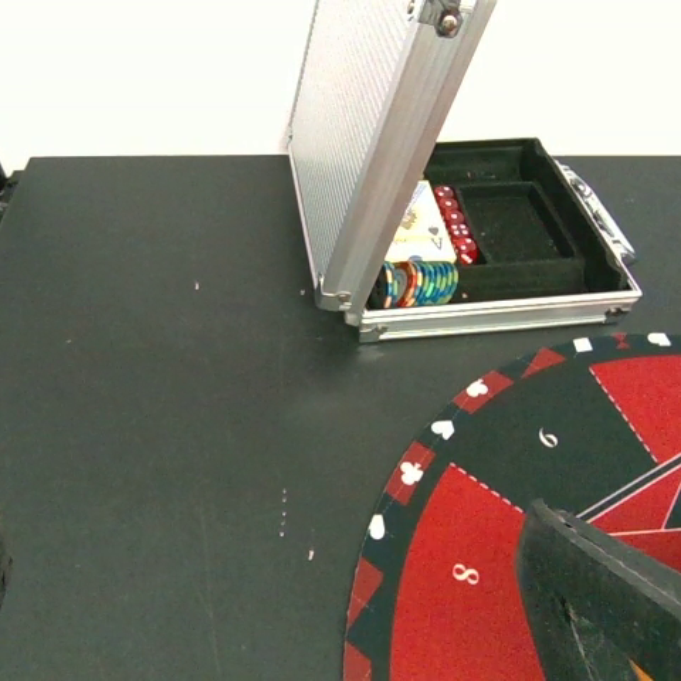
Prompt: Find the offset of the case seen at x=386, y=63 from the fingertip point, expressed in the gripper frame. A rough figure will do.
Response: Shift 57 mm right, 78 mm up and 231 mm forward.

